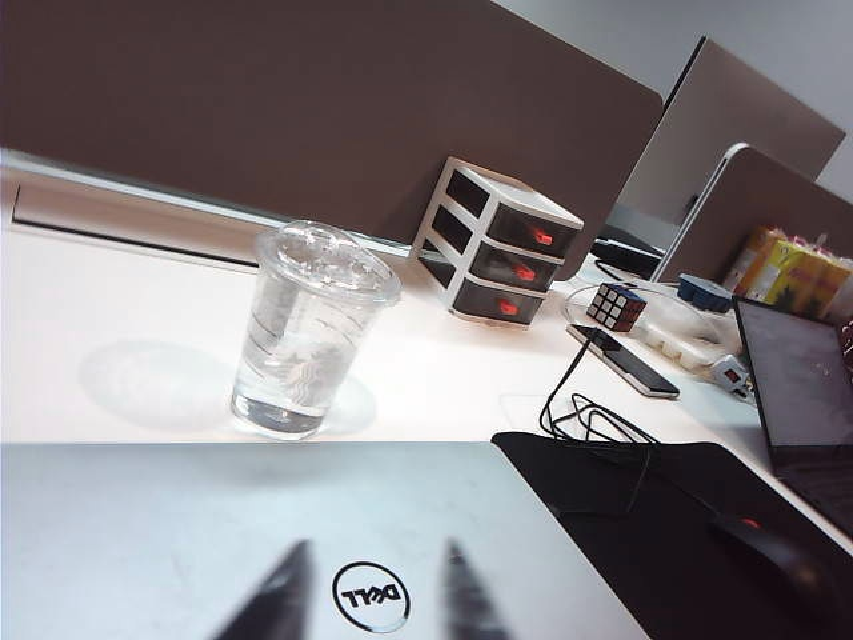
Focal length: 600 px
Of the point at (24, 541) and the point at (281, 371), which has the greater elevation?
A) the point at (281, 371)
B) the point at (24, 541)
A

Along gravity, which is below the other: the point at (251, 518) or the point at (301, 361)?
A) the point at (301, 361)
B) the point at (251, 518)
B

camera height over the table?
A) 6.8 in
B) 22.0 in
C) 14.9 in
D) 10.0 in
D

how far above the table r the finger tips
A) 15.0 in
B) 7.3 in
B

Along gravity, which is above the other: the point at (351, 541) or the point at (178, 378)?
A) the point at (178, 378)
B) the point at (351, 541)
B

